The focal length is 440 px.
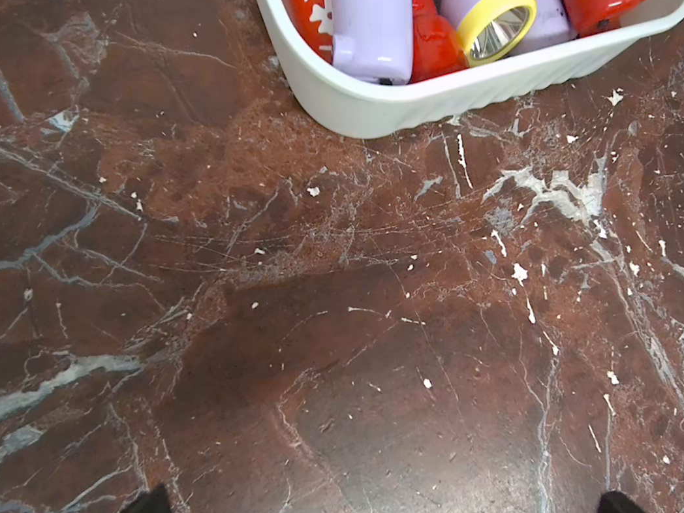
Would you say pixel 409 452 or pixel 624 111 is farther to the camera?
pixel 624 111

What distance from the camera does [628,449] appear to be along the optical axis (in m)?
0.239

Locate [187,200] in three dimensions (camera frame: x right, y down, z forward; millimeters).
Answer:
(-76, -26, 229)

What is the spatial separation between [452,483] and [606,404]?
4.10 inches

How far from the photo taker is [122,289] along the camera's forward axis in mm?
216

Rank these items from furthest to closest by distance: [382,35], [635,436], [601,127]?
[601,127] → [635,436] → [382,35]

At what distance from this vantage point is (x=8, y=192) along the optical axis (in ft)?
0.711

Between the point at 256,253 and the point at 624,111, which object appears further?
the point at 624,111

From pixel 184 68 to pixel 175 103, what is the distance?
0.020 meters

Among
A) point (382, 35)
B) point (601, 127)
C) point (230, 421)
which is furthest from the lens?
point (601, 127)

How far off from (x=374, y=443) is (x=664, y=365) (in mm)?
188

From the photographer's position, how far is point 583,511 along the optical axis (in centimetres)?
22.8

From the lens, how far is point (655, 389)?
0.250 meters

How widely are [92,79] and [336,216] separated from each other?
0.449 feet

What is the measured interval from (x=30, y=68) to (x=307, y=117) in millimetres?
134

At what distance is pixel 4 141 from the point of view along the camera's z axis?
0.221 meters

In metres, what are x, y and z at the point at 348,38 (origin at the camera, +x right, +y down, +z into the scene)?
(0.004, -0.087, 0.189)

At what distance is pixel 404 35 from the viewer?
0.194 m

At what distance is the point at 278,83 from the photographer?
0.249 meters

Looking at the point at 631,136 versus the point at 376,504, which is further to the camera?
the point at 631,136

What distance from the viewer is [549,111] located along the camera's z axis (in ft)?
0.905

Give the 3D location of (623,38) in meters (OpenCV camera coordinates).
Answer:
(0.145, -0.105, 0.215)

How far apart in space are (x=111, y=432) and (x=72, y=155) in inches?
4.86
